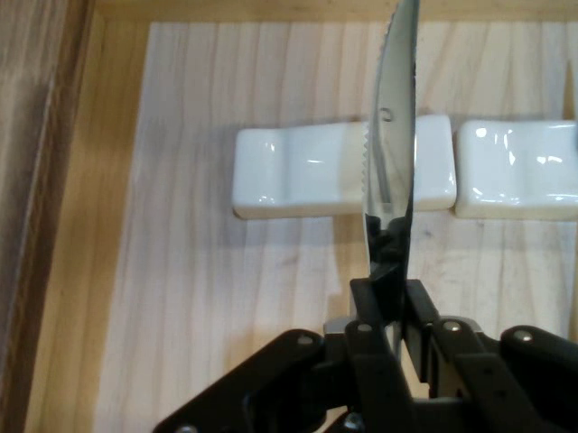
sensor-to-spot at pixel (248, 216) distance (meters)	0.273
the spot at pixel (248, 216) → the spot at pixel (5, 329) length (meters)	0.127
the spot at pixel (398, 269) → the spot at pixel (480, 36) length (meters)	0.168
